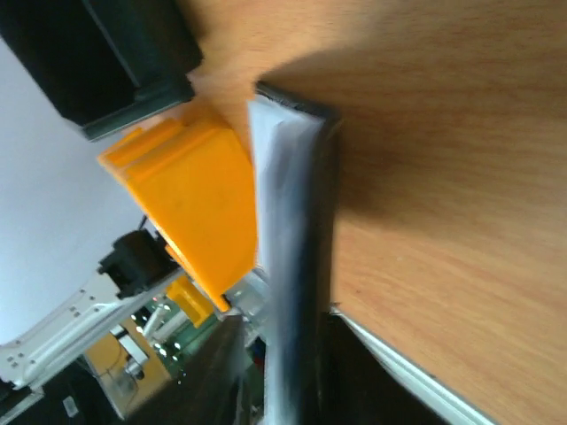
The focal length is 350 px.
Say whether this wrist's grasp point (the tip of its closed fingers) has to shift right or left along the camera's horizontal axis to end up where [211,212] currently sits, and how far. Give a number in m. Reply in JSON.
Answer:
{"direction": "left", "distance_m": 0.048}

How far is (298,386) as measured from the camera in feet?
0.263

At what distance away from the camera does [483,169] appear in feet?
0.342

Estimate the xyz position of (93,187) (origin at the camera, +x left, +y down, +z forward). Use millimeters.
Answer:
(404, -49, 746)

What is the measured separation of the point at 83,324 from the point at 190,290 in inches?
20.97

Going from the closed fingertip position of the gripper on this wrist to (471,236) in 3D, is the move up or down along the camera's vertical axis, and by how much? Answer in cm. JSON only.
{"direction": "up", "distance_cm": 2.4}

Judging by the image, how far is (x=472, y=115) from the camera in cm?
9.6

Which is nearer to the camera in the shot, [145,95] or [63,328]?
[145,95]

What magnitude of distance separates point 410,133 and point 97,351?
1.115 meters

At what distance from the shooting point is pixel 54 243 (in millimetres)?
737

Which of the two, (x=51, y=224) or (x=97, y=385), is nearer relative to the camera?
(x=51, y=224)

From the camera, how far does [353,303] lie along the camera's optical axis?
270 millimetres

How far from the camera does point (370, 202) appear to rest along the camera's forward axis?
0.533ft

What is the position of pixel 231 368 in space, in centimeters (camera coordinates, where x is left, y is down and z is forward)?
(1.1, 3.5, 7.6)

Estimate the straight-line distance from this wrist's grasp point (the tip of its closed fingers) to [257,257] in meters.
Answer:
0.174

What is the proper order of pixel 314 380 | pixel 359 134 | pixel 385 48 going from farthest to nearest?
pixel 359 134
pixel 385 48
pixel 314 380

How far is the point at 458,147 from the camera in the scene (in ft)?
0.347

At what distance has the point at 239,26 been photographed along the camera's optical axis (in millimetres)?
153

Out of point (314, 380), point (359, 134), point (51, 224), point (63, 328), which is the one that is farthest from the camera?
point (51, 224)

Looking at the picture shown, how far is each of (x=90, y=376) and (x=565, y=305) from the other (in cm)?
112.5

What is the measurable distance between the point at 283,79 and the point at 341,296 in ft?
0.612

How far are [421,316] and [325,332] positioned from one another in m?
0.135

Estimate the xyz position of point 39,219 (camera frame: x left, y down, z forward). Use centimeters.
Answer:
(49.1, 1.9, 70.1)

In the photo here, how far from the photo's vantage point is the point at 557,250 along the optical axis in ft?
0.335

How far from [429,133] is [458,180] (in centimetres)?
1.9

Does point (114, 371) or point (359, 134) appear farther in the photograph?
point (114, 371)

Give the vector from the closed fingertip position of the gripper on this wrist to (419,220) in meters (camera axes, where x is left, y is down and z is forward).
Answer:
(-0.056, -0.029, 0.048)
